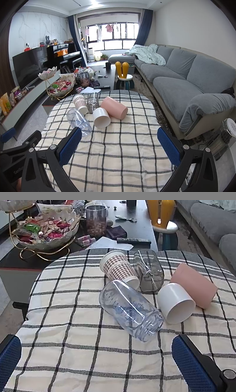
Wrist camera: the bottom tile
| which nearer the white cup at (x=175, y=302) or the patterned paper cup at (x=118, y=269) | The white cup. |
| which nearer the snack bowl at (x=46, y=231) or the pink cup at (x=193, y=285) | The pink cup. |
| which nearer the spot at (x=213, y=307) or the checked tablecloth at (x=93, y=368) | The checked tablecloth at (x=93, y=368). |
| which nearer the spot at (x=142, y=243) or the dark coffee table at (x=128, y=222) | The spot at (x=142, y=243). |
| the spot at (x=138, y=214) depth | 116 centimetres. |
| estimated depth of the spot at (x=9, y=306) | 101 centimetres. |
